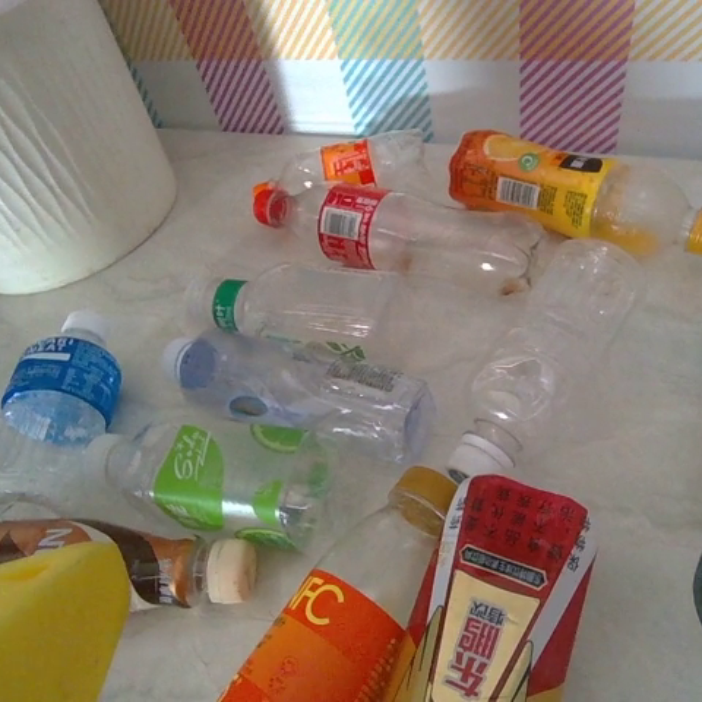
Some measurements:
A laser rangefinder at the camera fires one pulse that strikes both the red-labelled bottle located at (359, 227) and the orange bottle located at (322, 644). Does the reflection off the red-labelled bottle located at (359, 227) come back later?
yes
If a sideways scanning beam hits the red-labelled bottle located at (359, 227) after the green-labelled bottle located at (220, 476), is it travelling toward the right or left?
right
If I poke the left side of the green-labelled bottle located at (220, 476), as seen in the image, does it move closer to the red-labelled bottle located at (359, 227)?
yes
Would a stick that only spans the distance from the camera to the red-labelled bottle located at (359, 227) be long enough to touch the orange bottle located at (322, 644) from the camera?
yes
